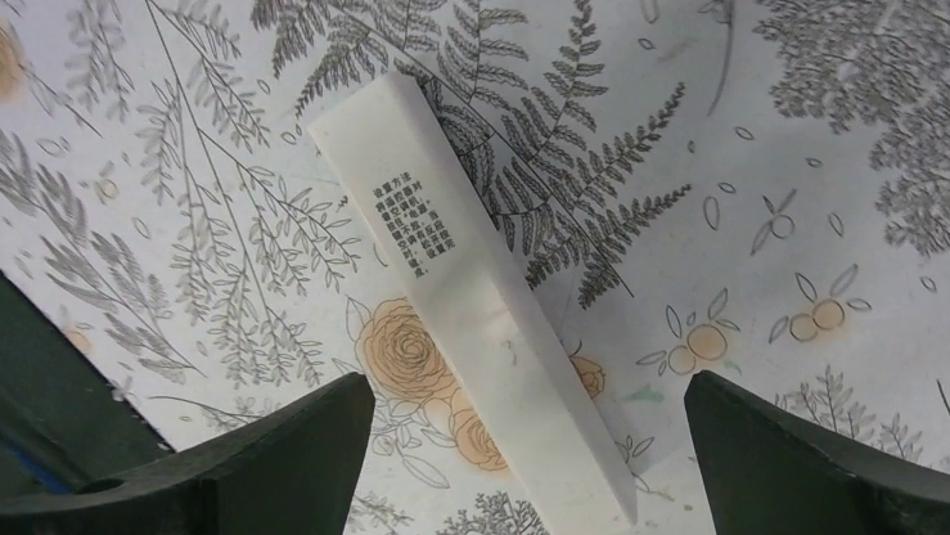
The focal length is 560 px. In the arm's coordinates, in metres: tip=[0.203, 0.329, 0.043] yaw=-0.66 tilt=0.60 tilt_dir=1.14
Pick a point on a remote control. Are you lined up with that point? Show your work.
Remote control: pixel (476, 309)
Going straight down, the gripper lands at: (535, 364)
Error right in the picture ≈ -0.017 m
Error up in the picture ≈ 0.016 m
Picture right, in the arm's axes = (cos(yaw), sin(yaw)) = (cos(-0.66), sin(-0.66)) = (0.790, -0.613)
Picture up, in the arm's axes = (-sin(yaw), cos(yaw)) = (0.613, 0.790)
Move = error right × picture right + error up × picture up = -0.017 × (0.790, -0.613) + 0.016 × (0.613, 0.790) = (-0.004, 0.023) m
New position = tip + move = (0.203, 0.329) + (-0.004, 0.023) = (0.199, 0.352) m
Distance to move = √((-0.004)² + 0.023²) = 0.023 m
Lined up (within 0.02 m)? 0.023 ≥ 0.02, so no
